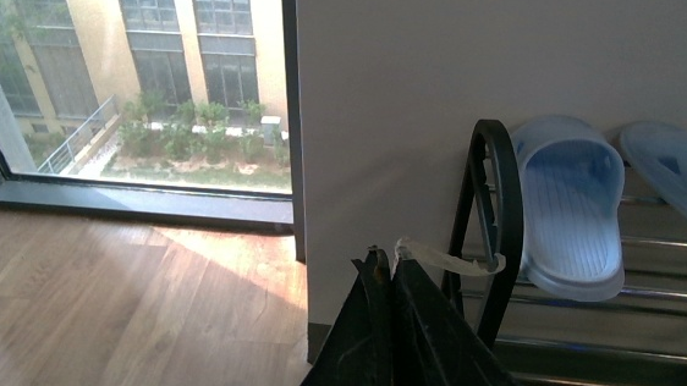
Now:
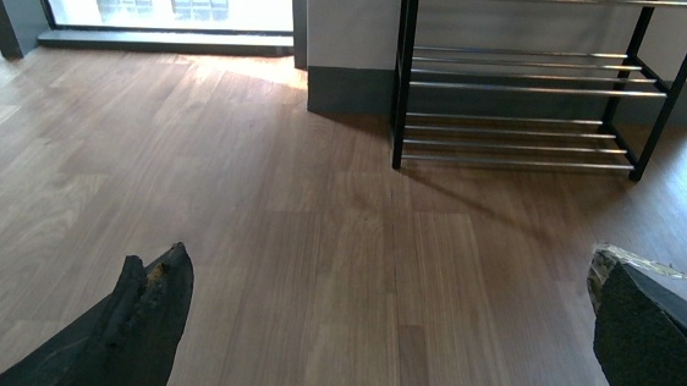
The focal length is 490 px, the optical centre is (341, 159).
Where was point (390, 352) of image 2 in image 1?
hidden
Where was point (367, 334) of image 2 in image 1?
hidden
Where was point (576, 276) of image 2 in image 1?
hidden
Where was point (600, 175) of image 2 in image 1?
hidden
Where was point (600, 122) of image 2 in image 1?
hidden
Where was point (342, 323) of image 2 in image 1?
hidden
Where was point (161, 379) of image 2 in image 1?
on the gripper
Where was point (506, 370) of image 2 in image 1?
out of view
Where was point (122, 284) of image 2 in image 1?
on the gripper
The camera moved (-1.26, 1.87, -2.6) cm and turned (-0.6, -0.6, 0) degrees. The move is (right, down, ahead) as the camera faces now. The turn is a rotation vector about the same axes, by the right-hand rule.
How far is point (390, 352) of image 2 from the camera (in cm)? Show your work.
Same point in image 1: hidden, so can't triangulate
Depth ≈ 67.9 cm
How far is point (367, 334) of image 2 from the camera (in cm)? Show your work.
Same point in image 1: hidden, so can't triangulate
Depth ≈ 70.2 cm
